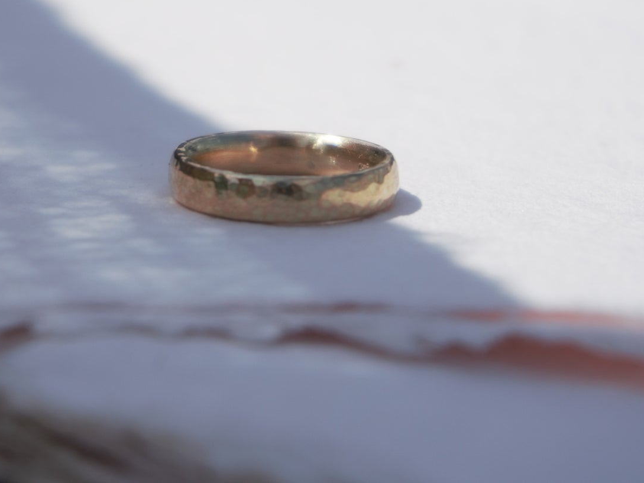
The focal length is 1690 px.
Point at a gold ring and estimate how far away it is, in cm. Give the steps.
Pixel: (282, 177)
Edge pixels: (172, 174), (397, 181)
Size in the image = √((397 - 172)² + (181 - 174)²) = 225 px
True size ≈ 2.1 cm
Distance = focal length × true size / size in the image = 1690 × 2.1 / 225 = 15.8 cm
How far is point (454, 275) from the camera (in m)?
0.143
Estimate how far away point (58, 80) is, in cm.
20.2
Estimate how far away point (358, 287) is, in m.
0.140
